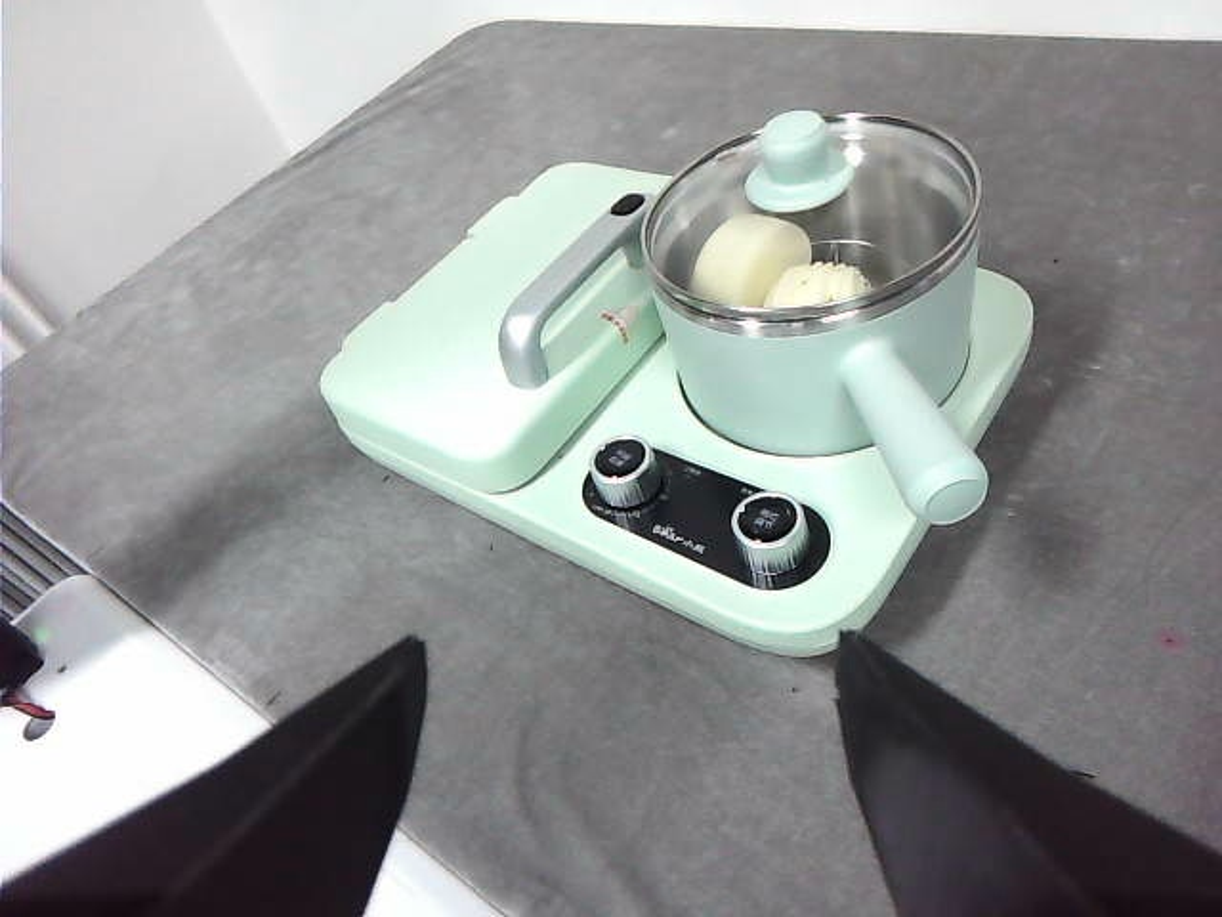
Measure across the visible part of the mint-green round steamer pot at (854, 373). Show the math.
Actual size ≈ 14.0 cm
Edge pixels: (663, 324), (968, 317)
Size in pixels = √((968 - 663)² + (324 - 317)²) = 305 px
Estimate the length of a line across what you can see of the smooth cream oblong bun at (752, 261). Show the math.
Actual size ≈ 4.5 cm
Edge pixels: (700, 248), (786, 270)
Size in pixels = √((786 - 700)² + (270 - 248)²) = 89 px
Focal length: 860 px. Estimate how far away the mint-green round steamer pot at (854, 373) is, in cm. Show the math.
Distance = focal length × actual size / size in pixels = 860 × 14.0 / 305 = 39.5 cm
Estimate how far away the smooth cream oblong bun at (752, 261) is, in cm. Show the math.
Distance = focal length × actual size / size in pixels = 860 × 4.5 / 89 = 43.5 cm
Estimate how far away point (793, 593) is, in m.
0.38
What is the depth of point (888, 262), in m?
0.43
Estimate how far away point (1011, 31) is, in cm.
75.7
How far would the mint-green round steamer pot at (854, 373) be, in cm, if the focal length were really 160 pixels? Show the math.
Distance = focal length × actual size / size in pixels = 160 × 14.0 / 305 = 7.3 cm
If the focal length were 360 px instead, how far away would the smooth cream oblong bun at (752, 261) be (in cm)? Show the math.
Distance = focal length × actual size / size in pixels = 360 × 4.5 / 89 = 18.2 cm
